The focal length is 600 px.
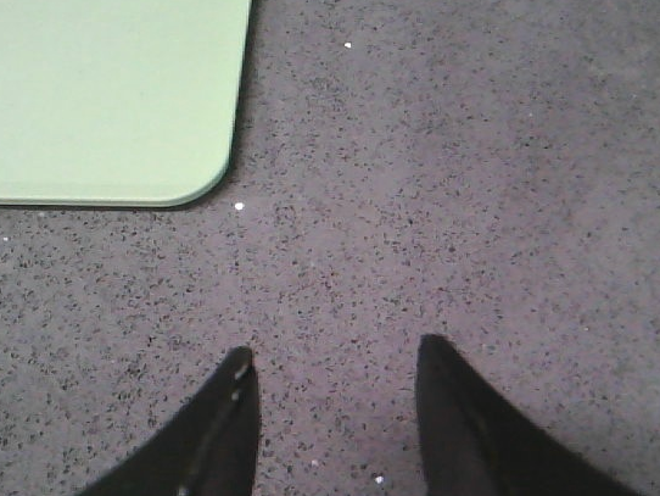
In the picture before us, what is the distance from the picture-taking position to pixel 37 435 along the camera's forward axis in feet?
0.88

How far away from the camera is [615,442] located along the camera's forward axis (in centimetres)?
26.5

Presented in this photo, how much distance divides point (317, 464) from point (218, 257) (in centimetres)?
11.5

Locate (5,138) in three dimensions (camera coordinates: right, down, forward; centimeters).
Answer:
(-19.0, -6.4, 35.3)

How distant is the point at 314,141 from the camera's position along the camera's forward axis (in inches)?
13.92

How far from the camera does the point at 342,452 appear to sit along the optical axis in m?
0.26

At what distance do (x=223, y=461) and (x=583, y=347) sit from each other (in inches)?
9.70

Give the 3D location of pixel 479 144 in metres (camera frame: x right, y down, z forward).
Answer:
(0.088, -0.061, 0.351)

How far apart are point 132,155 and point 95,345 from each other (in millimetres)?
114

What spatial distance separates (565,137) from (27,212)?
30.8cm

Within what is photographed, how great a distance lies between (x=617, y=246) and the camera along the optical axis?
1.034 ft

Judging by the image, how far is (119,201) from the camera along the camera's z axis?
32.4 cm

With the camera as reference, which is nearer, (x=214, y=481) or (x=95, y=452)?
(x=214, y=481)

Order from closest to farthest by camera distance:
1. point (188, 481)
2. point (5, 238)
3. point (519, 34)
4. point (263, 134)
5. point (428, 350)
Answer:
point (188, 481), point (428, 350), point (5, 238), point (263, 134), point (519, 34)

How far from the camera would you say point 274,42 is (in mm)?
399

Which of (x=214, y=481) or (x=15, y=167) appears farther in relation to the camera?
(x=15, y=167)

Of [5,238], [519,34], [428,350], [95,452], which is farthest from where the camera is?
[519,34]

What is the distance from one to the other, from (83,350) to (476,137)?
24.3cm

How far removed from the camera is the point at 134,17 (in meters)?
0.41

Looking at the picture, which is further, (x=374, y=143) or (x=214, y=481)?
(x=374, y=143)

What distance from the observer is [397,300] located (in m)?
0.30

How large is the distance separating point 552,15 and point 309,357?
295 millimetres

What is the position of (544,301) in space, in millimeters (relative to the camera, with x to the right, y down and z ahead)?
(107, 26, 300)
